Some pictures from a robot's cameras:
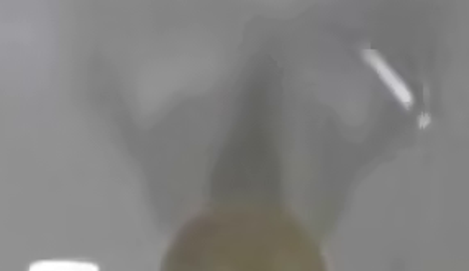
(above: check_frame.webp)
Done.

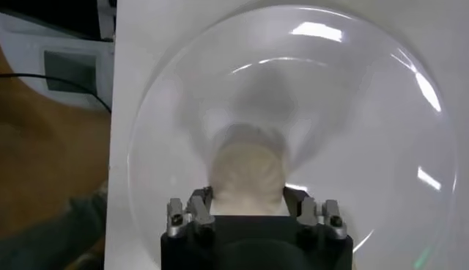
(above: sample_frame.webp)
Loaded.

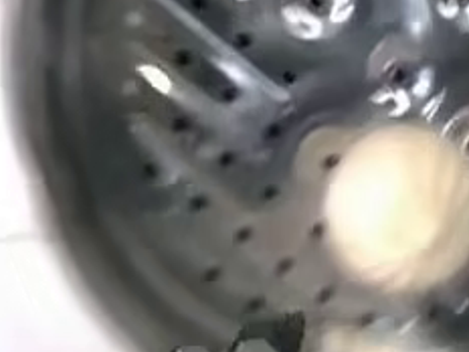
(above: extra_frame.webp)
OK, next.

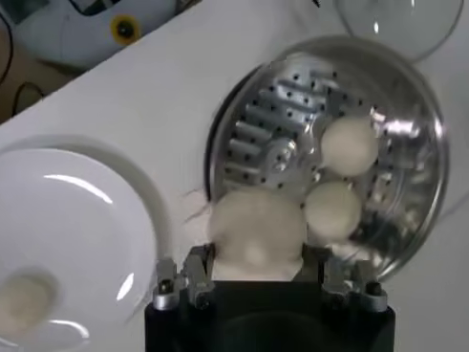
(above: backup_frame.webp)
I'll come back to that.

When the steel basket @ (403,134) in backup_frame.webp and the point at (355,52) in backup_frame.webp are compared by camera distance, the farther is the steel basket @ (403,134) in backup_frame.webp.
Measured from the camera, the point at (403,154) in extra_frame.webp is 283 mm away.
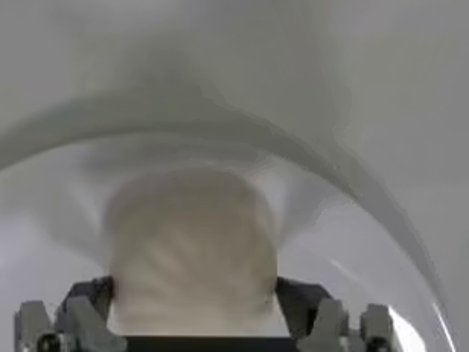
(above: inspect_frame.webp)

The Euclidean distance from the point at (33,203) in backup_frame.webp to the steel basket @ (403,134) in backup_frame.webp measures 552 mm.
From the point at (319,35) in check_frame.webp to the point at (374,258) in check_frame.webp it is 133 mm.
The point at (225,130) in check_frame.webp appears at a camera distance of 306 mm.
